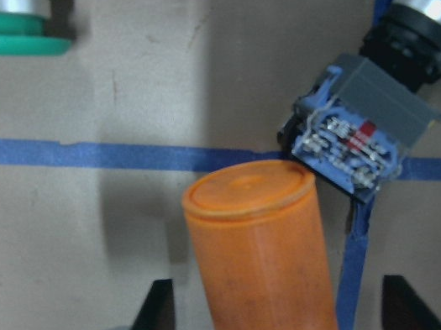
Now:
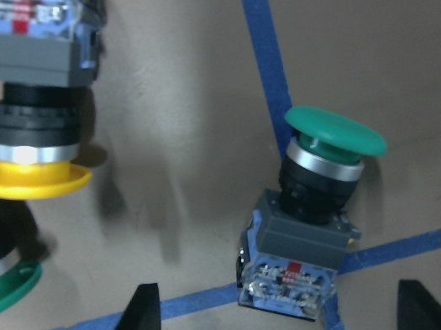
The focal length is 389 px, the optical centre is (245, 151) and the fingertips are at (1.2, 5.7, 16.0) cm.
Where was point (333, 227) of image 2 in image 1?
[422, 96]
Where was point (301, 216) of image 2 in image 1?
[394, 73]
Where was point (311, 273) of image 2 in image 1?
[381, 143]
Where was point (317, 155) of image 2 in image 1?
[438, 2]
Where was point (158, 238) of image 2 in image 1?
[207, 70]
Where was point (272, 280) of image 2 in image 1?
[338, 137]
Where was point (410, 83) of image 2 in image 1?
out of view
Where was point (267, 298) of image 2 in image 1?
[323, 159]
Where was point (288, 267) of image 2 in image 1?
[362, 126]
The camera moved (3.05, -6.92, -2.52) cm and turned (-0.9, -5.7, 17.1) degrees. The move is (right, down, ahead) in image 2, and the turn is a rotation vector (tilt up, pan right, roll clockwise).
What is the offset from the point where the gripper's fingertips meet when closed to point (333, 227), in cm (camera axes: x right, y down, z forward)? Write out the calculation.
Same point in image 1: (422, 96)
Lens distortion: small
Corrected for the turn = (422, 96) rotated by (0.9, 5.7, -17.1) degrees = (444, 29)
Shift in y = 29 - 227 = -198 px
Pixels from centre = 29 - 151 = -122 px
Depth = (focal length × move down - pixels from centre × move ahead) / shift = (389 × (-6.92) - (-122) × (-2.52)) / (-198) = (-2691.88 - 307.44) / (-198) = -2999.32 / (-198) = 15.1 cm
Right of the camera = (x - centre x) × depth / focal length = (333 - 245) × 15.1 / 389 = 3.4 cm
Down from the camera = (y - centre y) × depth / focal length = (227 - 151) × 15.1 / 389 = 3.0 cm
From the fingertips = (right, down, depth) - fingertips = (3.4, 3.0, 15.1) - (1.2, 5.7, 16.0) = (2.2, -2.7, -0.9) cm
Between the fingers? no
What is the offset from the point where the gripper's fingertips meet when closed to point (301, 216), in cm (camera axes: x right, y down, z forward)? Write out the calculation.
Same point in image 1: (394, 73)
Lens distortion: small
Corrected for the turn = (394, 73) rotated by (0.9, 5.7, -17.1) degrees = (408, 15)
Shift in y = 15 - 216 = -201 px
Pixels from centre = 15 - 151 = -136 px
Depth = (focal length × move down - pixels from centre × move ahead) / shift = (389 × (-6.92) - (-136) × (-2.52)) / (-201) = (-2691.88 - 342.72) / (-201) = -3034.6 / (-201) = 15.1 cm
Right of the camera = (x - centre x) × depth / focal length = (301 - 245) × 15.1 / 389 = 2.2 cm
Down from the camera = (y - centre y) × depth / focal length = (216 - 151) × 15.1 / 389 = 2.5 cm
From the fingertips = (right, down, depth) - fingertips = (2.2, 2.5, 15.1) - (1.2, 5.7, 16.0) = (1.0, -3.2, -0.9) cm
Between the fingers? no
